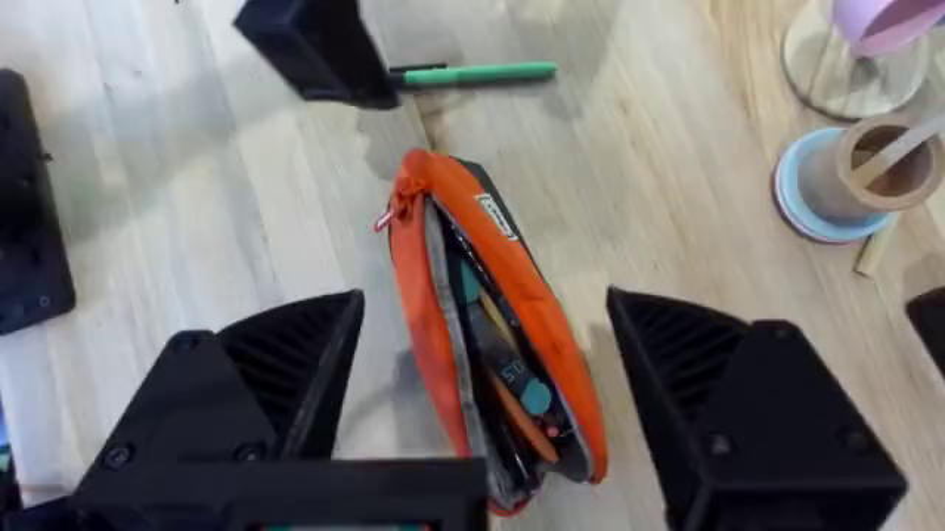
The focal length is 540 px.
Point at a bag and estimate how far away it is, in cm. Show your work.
Location: (499, 362)
Endpoints: (409, 154), (547, 470)
Apparent size = √((547 − 409)² + (470 − 154)²) = 345 px
True size ≈ 21.4 cm
Depth = focal length × true size ÷ apparent size = 540 × 21.4 ÷ 345 = 33.5 cm
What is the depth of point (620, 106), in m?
0.40
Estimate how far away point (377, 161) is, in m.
0.41
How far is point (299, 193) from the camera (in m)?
0.41
